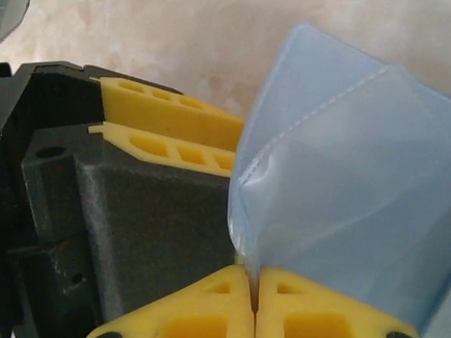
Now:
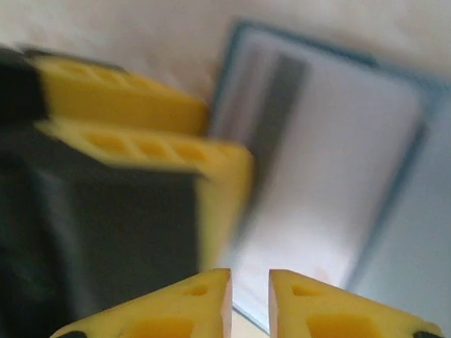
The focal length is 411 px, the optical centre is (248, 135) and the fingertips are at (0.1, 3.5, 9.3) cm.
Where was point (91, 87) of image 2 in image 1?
[144, 102]
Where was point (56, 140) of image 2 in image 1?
[100, 138]
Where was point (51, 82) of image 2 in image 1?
[106, 94]
